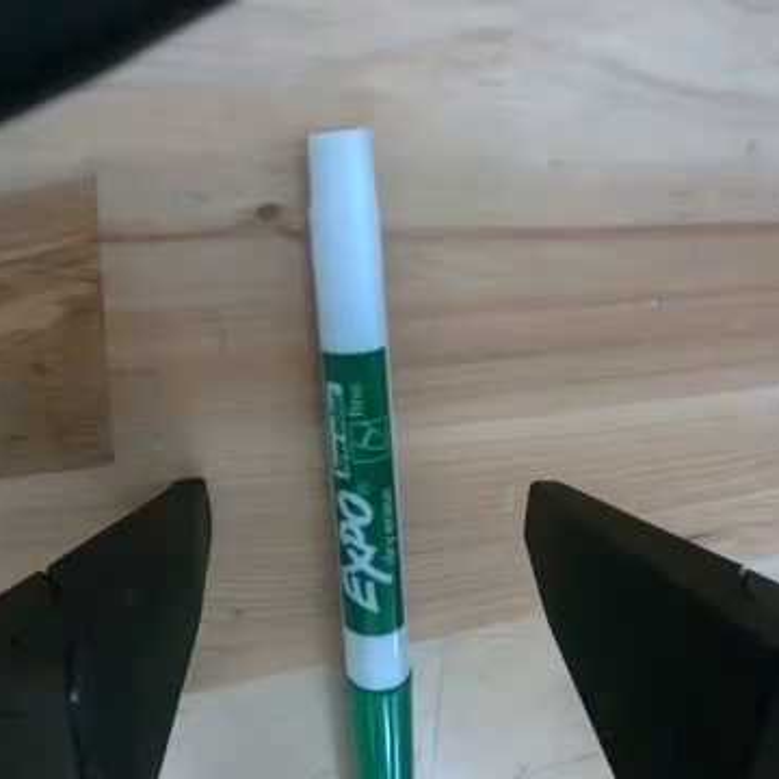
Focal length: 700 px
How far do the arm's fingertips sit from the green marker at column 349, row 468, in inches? Right now, the green marker at column 349, row 468 is 0.7in from the gripper tips.
